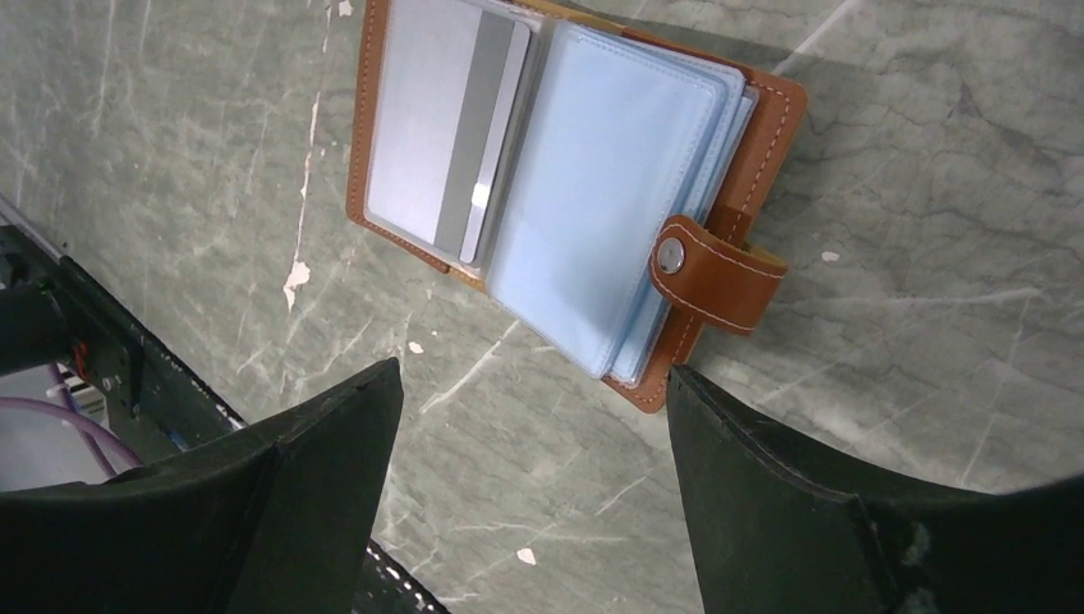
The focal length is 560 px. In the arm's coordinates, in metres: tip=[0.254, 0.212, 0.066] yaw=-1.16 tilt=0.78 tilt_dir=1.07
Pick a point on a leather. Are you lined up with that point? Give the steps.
Leather: at (727, 301)
Going straight down, the gripper lands at: (593, 336)
Gap right in the picture ~ 0.043 m
Gap up in the picture ~ 0.019 m
Picture right, in the arm's axes = (cos(yaw), sin(yaw)) = (cos(-1.16), sin(-1.16)) = (0.399, -0.917)
Picture up, in the arm's axes = (-sin(yaw), cos(yaw)) = (0.917, 0.399)
Move = gap right * picture right + gap up * picture up = 0.043 * (0.399, -0.917) + 0.019 * (0.917, 0.399) = (0.035, -0.032) m
Target = tip + move = (0.254, 0.212) + (0.035, -0.032) = (0.289, 0.180) m
Length of the move = sqrt(0.035**2 + (-0.032)**2) = 0.047 m
Lined up (within 0.02 m)? 0.047 >= 0.02, so no
